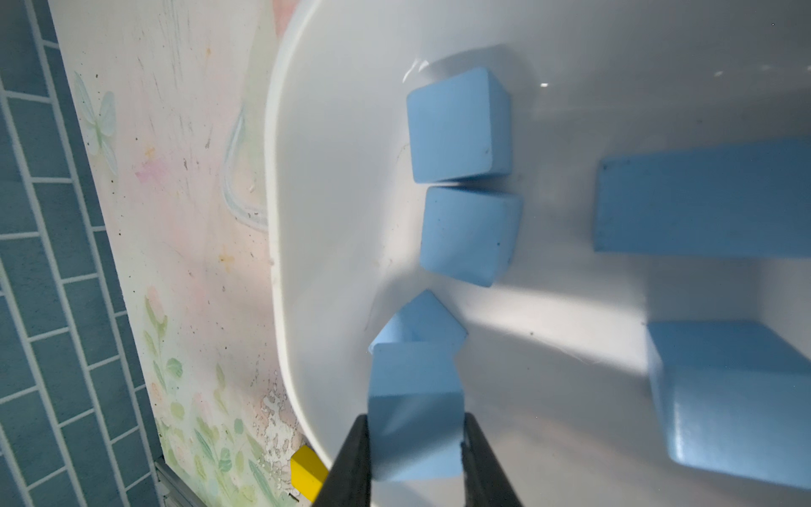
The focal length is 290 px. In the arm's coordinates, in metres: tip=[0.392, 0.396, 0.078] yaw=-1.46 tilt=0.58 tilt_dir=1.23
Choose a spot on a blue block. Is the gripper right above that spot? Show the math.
Blue block: pixel (414, 395)
Going straight down, the gripper lands at: (411, 425)
Offset right in the image ≈ 0.006 m
Offset up in the image ≈ 0.018 m
Image right, in the arm's axes = (cos(yaw), sin(yaw)) = (cos(-1.46), sin(-1.46)) = (0.111, -0.994)
Image up, in the arm's axes = (-sin(yaw), cos(yaw)) = (0.994, 0.111)
Move = offset right × image right + offset up × image up = 0.006 × (0.111, -0.994) + 0.018 × (0.994, 0.111) = (0.019, -0.004) m
New position = tip + move = (0.392, 0.396) + (0.019, -0.004) = (0.411, 0.392) m
Distance to move = √(0.019² + (-0.004)²) = 0.019 m
Lined up (within 0.02 m)? 0.019 < 0.02, so yes
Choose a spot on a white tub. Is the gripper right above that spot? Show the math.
White tub: pixel (281, 220)
Going straight down, the gripper lands at: (411, 425)
Offset right in the image ≈ -0.046 m
Offset up in the image ≈ 0.063 m
Image right, in the arm's axes = (cos(yaw), sin(yaw)) = (cos(-1.46), sin(-1.46)) = (0.111, -0.994)
Image up, in the arm's axes = (-sin(yaw), cos(yaw)) = (0.994, 0.111)
Move = offset right × image right + offset up × image up = -0.046 × (0.111, -0.994) + 0.063 × (0.994, 0.111) = (0.058, 0.053) m
New position = tip + move = (0.392, 0.396) + (0.058, 0.053) = (0.450, 0.449) m
Distance to move = √(0.058² + 0.053²) = 0.079 m
Lined up (within 0.02 m)? 0.079 ≥ 0.02, so no
